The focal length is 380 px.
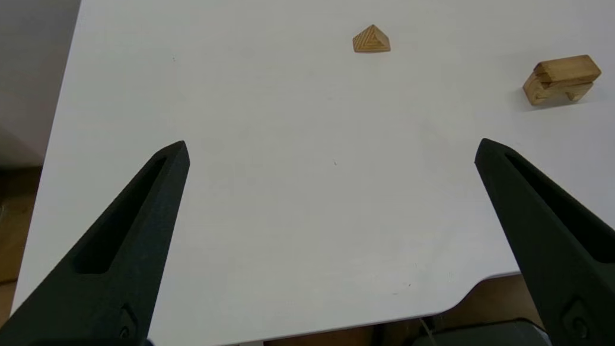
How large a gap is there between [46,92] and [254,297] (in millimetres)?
808

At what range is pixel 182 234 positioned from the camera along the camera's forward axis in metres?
0.381

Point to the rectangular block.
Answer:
(569, 69)

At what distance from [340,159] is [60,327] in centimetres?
36.7

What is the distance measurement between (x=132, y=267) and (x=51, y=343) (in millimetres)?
22

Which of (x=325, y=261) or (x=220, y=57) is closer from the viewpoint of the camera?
(x=325, y=261)

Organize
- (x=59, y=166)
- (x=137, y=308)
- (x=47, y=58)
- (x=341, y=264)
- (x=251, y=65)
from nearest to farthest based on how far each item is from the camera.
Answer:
1. (x=137, y=308)
2. (x=341, y=264)
3. (x=59, y=166)
4. (x=251, y=65)
5. (x=47, y=58)

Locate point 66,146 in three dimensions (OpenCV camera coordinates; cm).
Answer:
(-27.2, -2.9, 42.9)

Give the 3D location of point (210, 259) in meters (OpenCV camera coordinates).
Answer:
(-0.093, 0.083, 0.368)

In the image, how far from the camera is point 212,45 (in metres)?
0.503

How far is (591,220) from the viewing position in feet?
0.282

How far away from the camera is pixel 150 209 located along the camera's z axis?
9.0 cm

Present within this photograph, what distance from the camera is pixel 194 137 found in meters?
0.435

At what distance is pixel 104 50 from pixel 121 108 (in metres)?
0.107

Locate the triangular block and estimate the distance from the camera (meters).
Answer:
[371,40], 0.484 meters

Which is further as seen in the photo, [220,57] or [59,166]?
[220,57]

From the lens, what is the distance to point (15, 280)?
1104 millimetres

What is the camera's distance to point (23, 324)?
0.064m

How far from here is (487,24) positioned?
519mm

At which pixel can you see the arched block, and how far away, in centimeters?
[545,92], 43.2 centimeters
